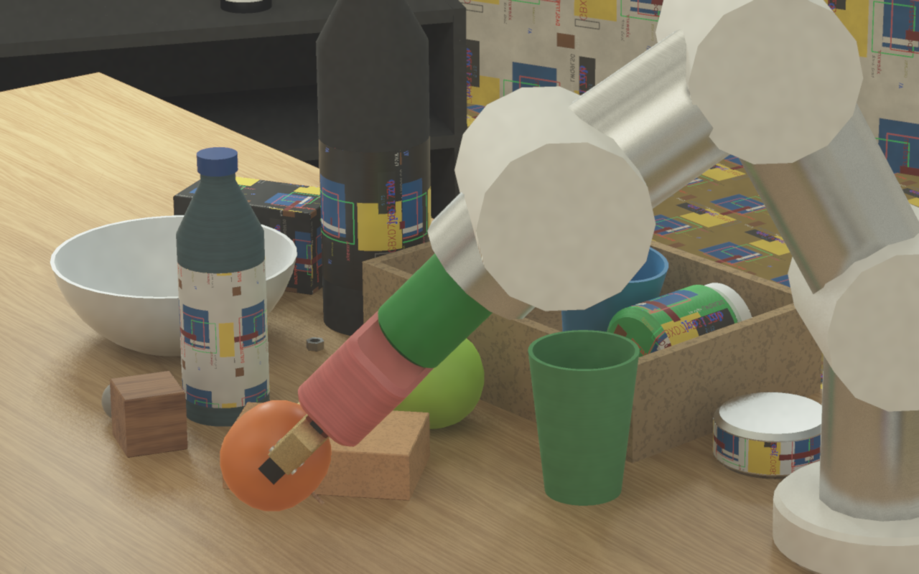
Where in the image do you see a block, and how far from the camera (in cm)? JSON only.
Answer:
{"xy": [148, 414], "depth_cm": 222.5}

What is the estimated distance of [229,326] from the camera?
2.257 meters

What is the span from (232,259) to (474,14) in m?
3.728

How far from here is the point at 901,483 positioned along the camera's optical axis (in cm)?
202.5

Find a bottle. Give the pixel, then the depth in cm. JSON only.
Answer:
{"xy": [222, 295], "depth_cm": 224.8}

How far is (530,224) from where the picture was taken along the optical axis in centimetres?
186.1

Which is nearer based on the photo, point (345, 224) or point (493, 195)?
point (493, 195)

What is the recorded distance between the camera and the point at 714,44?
74.30 inches

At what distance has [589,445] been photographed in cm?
212.4

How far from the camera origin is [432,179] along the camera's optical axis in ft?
13.765

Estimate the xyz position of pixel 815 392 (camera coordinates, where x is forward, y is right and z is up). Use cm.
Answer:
(233.4, 26.9, -8.0)

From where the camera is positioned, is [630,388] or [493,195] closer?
[493,195]

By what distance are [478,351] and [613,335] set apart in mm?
183

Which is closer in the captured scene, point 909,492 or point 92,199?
point 909,492

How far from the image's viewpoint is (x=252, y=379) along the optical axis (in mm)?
2280

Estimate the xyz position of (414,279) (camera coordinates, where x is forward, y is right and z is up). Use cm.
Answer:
(194.5, -2.8, 0.5)

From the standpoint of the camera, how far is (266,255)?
2492 millimetres

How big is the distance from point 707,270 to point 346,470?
383mm

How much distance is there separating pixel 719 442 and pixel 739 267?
2.926m
